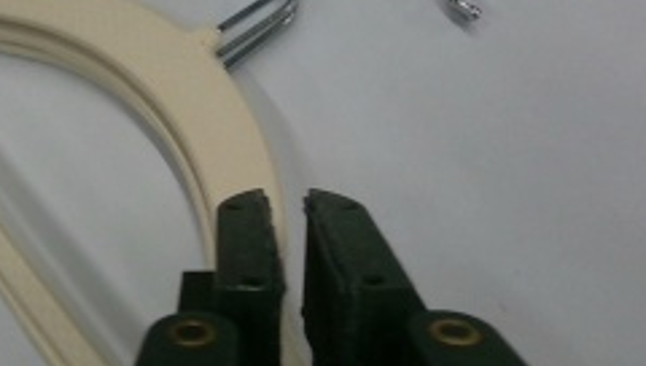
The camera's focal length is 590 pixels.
the table at pixel <636, 152> distance from lens (cm): 16
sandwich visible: false
